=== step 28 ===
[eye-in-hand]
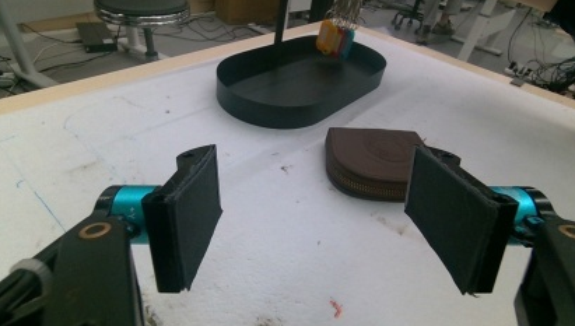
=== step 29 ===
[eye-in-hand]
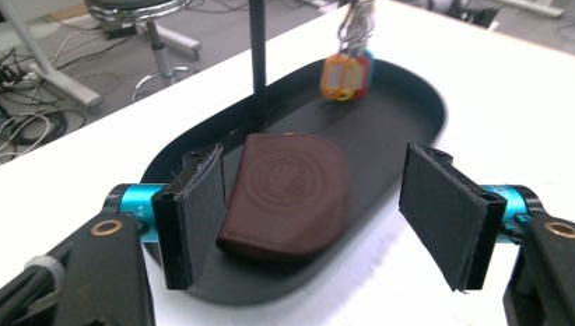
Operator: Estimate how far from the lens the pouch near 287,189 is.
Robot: 22 cm
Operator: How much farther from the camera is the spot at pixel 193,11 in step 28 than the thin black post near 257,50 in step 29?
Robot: 231 cm
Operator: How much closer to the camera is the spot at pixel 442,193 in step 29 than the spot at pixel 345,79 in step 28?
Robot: 39 cm
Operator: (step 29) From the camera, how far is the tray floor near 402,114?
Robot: 31 cm
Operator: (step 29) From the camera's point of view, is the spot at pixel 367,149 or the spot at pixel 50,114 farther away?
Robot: The spot at pixel 50,114
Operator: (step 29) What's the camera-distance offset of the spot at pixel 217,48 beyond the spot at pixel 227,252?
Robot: 147 cm
